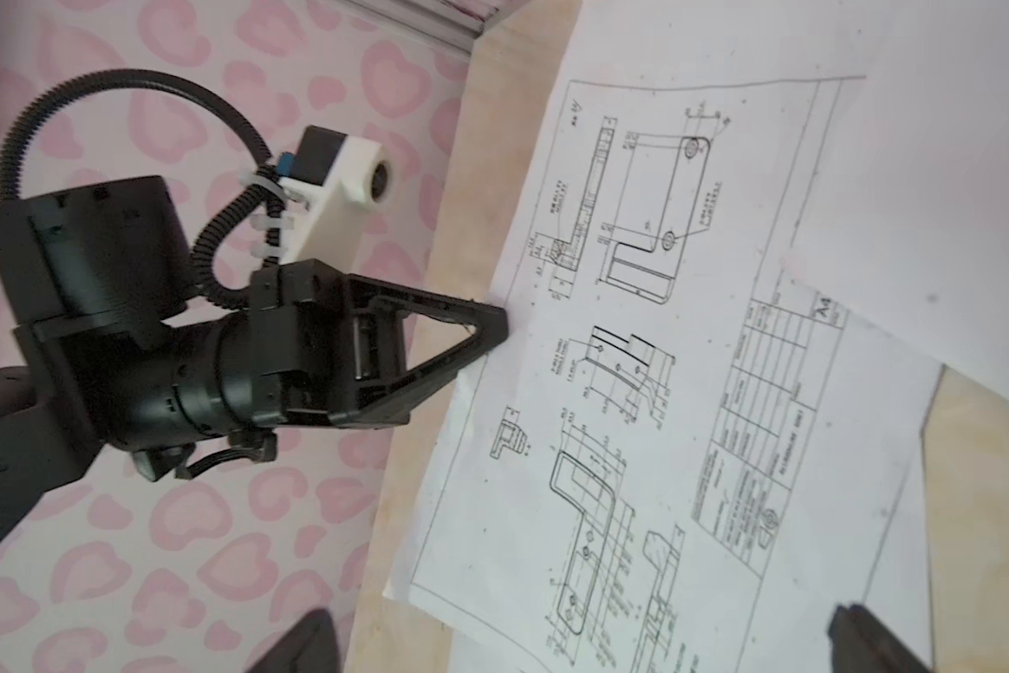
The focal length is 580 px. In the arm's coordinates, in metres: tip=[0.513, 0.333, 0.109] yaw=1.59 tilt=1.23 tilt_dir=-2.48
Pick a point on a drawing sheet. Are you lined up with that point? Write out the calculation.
Drawing sheet: pixel (668, 495)
Spot straight below the gripper: (912, 614)
Gap right in the picture ≈ -0.087 m
Gap up in the picture ≈ 0.034 m
Picture right, in the arm's axes = (cos(yaw), sin(yaw)) = (cos(1.59), sin(1.59)) = (-0.019, 1.000)
Picture up, in the arm's axes = (-sin(yaw), cos(yaw)) = (-1.000, -0.019)
Move = gap right × picture right + gap up × picture up = -0.087 × (-0.019, 1.000) + 0.034 × (-1.000, -0.019) = (-0.032, -0.088) m
Goal = tip + move = (0.513, 0.333) + (-0.032, -0.088) = (0.481, 0.245) m
Distance to move = √((-0.032)² + (-0.088)²) = 0.094 m
Lined up (within 0.02 m)? 0.094 ≥ 0.02, so no
